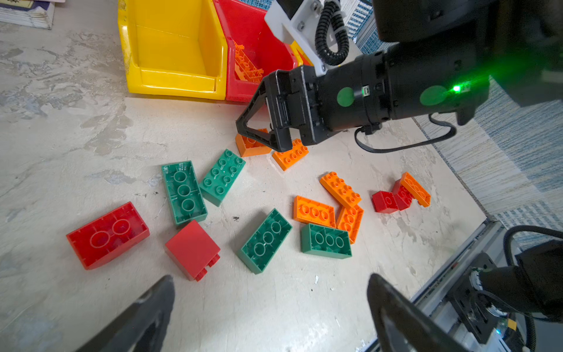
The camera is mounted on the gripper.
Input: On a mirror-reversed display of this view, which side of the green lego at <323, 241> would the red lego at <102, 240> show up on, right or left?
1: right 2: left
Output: 1: right
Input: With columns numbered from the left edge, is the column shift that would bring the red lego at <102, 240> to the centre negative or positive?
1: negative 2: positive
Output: 2: positive
